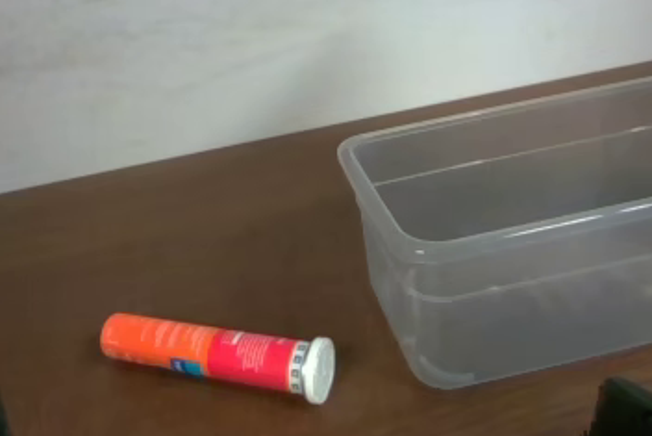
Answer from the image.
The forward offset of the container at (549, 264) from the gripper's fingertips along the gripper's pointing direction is 161mm.
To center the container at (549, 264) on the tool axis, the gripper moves 111mm right and 72mm down.
